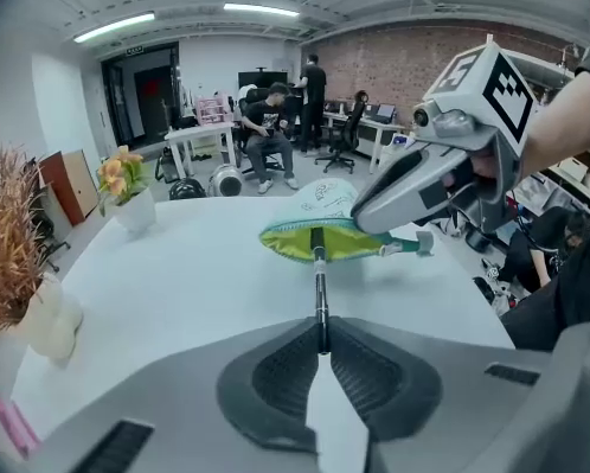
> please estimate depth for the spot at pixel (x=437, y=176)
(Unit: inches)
3.5
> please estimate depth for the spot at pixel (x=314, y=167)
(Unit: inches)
100.4
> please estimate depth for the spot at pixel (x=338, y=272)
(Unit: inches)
8.9
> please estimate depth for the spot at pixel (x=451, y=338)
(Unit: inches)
5.5
